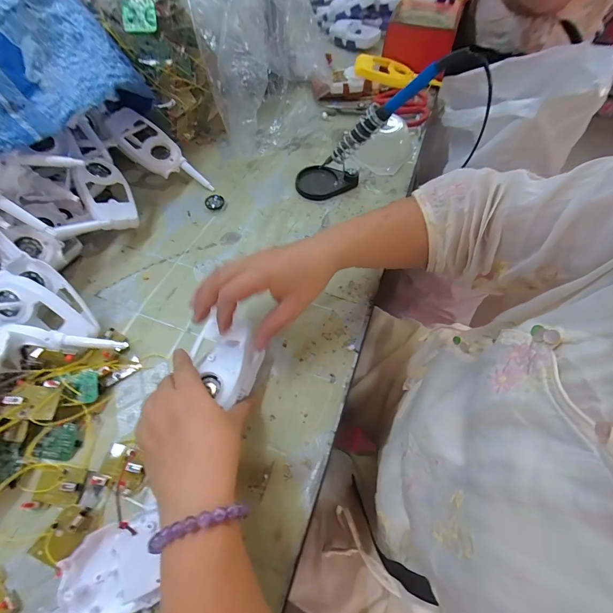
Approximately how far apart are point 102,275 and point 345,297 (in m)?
0.314

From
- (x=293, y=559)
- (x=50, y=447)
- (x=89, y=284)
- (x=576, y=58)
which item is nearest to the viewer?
(x=293, y=559)

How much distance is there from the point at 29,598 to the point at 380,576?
0.318 meters

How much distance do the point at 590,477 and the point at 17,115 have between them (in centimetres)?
56.5

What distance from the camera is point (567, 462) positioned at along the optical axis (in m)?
0.185

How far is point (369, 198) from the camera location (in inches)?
18.28

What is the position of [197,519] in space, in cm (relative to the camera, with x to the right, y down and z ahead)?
(-6.5, 12.7, 18.5)

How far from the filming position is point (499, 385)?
24.6cm

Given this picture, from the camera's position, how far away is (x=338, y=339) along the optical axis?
0.355 metres

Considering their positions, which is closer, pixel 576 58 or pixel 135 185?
pixel 135 185

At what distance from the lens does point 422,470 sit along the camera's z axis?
0.304 meters

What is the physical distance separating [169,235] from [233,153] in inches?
6.91

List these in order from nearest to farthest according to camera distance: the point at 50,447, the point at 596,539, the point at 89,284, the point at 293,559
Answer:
the point at 596,539
the point at 293,559
the point at 50,447
the point at 89,284

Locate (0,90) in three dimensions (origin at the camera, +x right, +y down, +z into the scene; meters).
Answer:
(-0.310, -0.219, 0.314)

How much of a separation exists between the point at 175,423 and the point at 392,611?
310 mm

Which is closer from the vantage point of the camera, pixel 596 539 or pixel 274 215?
pixel 596 539

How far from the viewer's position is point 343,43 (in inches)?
27.83

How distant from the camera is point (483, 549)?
0.204m

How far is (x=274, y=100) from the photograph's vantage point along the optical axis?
1.683ft

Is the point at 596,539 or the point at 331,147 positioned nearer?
the point at 596,539

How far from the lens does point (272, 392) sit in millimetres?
327

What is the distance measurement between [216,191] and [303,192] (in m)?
0.134

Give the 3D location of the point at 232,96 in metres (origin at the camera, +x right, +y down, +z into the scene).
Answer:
(-0.097, -0.277, 0.409)
